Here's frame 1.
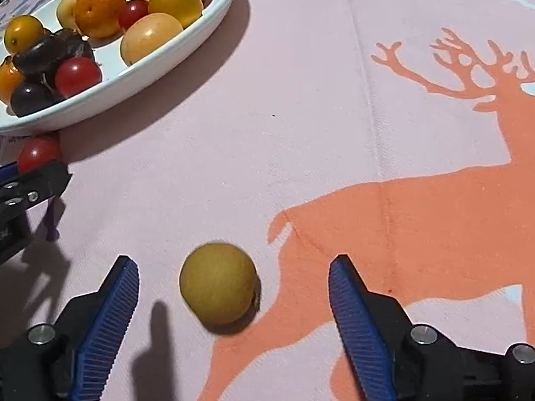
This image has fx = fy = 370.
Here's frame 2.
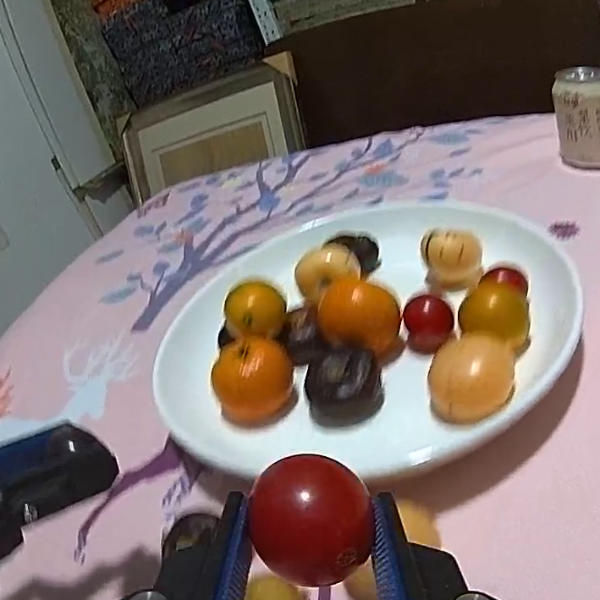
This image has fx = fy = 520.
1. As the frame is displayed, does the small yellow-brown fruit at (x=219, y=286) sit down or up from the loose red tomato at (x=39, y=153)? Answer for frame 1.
down
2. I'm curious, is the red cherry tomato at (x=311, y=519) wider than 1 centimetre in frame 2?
Yes.
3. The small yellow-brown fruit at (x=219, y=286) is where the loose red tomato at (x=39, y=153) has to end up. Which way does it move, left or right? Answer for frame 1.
right
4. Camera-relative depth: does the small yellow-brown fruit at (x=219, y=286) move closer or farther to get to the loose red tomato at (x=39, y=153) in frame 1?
farther
